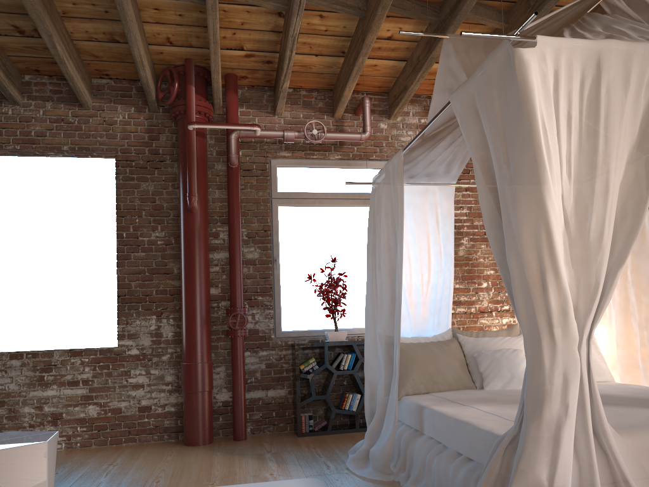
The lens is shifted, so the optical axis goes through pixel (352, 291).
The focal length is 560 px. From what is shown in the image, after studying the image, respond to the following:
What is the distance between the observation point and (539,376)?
216 centimetres

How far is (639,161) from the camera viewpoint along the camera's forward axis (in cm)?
230

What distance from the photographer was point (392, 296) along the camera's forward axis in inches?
153

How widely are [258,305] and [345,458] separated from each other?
1835mm

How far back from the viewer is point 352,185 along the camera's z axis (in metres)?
5.74

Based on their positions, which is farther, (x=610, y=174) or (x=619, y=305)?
(x=619, y=305)

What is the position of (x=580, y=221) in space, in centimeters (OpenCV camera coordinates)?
(91, -28, 224)

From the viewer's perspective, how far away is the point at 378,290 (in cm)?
404

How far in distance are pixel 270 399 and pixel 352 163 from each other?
98.1 inches

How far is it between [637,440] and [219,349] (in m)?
3.82

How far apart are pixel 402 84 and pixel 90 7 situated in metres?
2.69

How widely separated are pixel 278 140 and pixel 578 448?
168 inches

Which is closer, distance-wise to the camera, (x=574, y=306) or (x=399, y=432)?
(x=574, y=306)

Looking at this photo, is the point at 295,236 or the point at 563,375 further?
the point at 295,236

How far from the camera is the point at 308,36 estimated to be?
4.68 metres

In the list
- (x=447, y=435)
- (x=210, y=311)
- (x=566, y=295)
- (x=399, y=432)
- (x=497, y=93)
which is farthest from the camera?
(x=210, y=311)

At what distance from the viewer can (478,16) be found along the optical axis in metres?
4.34

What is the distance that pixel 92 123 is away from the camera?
516 cm

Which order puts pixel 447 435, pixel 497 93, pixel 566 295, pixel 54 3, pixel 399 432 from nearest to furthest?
pixel 566 295, pixel 497 93, pixel 447 435, pixel 399 432, pixel 54 3

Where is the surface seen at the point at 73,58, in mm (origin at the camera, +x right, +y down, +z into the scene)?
(-2286, -1902, 4561)

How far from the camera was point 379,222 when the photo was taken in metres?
3.93

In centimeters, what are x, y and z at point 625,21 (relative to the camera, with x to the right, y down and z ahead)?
(141, -140, 290)

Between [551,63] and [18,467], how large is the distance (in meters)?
2.95
